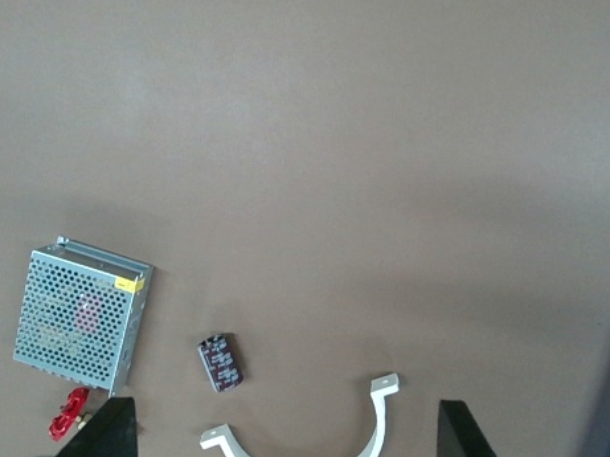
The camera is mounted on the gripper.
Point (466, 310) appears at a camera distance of 46.7 cm.
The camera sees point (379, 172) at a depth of 45.6 cm.
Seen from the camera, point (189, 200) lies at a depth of 47.8 cm.
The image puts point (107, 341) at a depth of 47.1 cm.
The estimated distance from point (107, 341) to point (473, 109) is 38.6 cm.
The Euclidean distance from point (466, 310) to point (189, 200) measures 27.4 cm.
